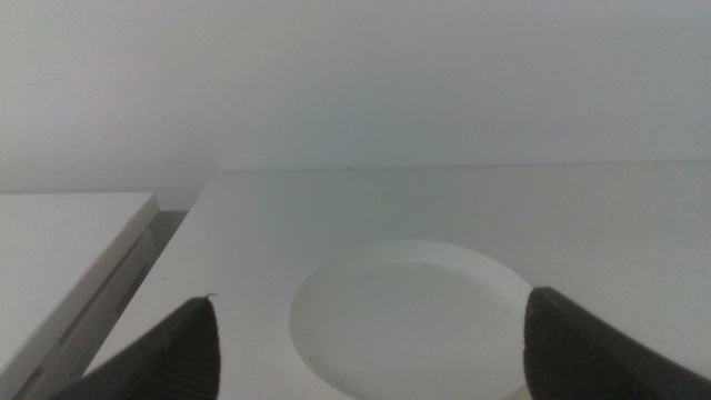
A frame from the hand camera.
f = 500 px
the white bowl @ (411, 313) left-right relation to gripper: right
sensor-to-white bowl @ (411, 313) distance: 38.3cm
